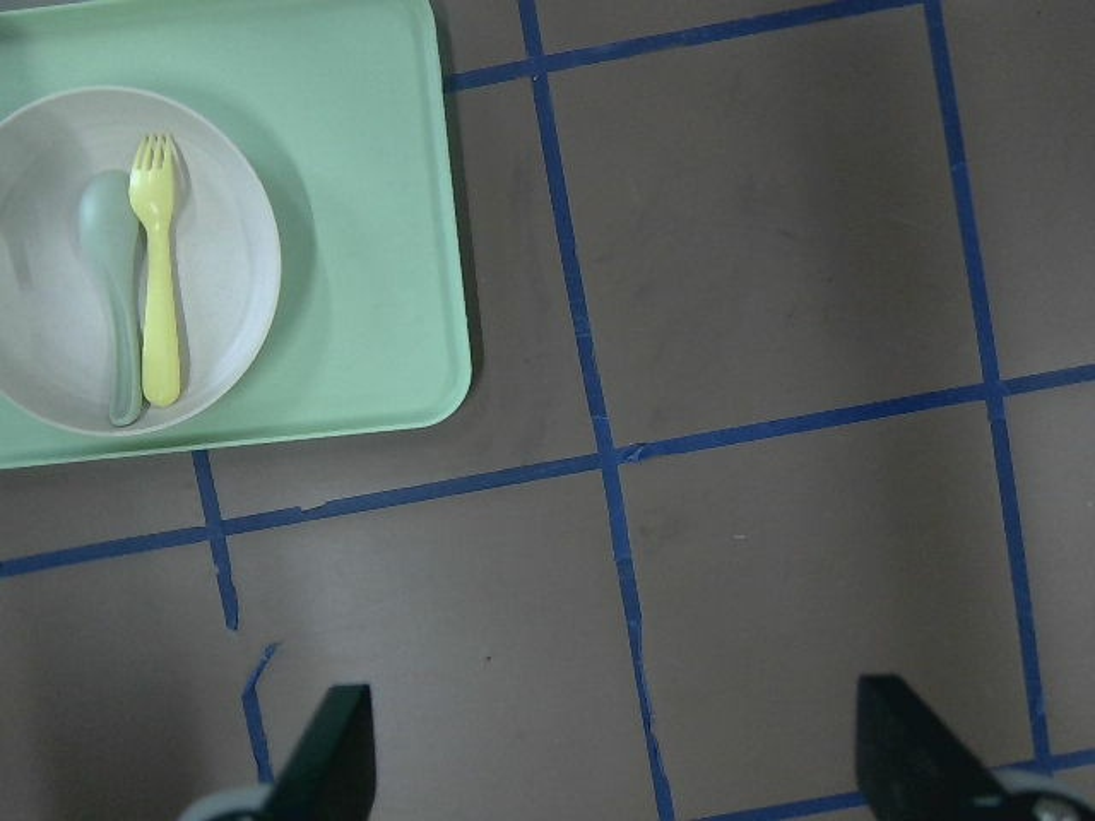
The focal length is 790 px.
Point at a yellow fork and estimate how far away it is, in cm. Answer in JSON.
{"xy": [154, 163], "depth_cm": 46.1}
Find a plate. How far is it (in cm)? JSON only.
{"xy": [74, 135], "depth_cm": 46.9}
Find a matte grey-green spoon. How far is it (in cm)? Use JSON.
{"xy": [108, 221], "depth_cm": 46.7}
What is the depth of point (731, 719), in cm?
49.2
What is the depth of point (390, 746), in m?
0.494
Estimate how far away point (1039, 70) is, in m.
0.466
